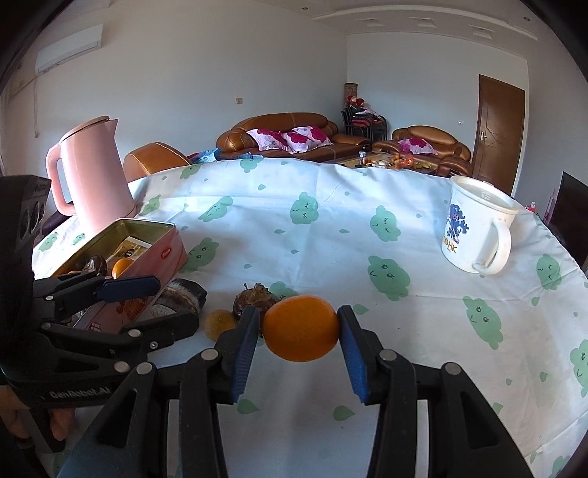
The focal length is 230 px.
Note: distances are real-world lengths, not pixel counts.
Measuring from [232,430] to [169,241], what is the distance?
0.196 metres

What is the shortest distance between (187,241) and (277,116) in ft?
9.828

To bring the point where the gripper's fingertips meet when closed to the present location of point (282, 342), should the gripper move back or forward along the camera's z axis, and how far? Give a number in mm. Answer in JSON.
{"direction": "back", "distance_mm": 27}

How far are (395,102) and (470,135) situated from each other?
4.742 ft

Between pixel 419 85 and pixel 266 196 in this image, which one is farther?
pixel 419 85

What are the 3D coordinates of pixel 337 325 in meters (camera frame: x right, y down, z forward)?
(0.020, 0.036, 0.107)

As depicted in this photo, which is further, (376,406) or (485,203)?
(485,203)

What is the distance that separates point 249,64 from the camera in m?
2.154

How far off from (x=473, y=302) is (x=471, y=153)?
159.58 inches

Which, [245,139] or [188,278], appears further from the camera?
[245,139]

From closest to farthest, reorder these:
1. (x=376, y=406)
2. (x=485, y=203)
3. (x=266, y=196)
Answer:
(x=376, y=406)
(x=485, y=203)
(x=266, y=196)

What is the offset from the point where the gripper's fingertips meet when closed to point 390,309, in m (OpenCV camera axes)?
(0.081, 0.013, 0.055)

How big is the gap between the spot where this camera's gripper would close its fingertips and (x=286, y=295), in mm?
78

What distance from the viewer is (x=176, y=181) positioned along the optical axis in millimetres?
398

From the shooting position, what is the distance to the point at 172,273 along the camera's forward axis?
230 millimetres

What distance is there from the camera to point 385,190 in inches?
12.52

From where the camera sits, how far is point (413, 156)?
2.470 m

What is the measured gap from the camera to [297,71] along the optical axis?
2.694 meters

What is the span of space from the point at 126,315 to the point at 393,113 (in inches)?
174.82

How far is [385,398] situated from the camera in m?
0.055

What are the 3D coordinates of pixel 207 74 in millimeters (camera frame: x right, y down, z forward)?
(-1059, -2119, 1880)

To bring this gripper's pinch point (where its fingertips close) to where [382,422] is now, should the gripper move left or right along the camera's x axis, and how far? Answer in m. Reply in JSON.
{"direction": "right", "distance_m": 0.022}

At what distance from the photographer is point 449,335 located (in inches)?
6.09

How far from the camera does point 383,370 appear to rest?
6.7cm

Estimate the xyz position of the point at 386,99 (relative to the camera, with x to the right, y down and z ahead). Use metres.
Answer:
(1.634, -2.806, 3.164)

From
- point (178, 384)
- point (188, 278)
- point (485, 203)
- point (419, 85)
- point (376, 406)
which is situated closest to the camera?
point (178, 384)

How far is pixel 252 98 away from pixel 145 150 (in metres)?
1.978
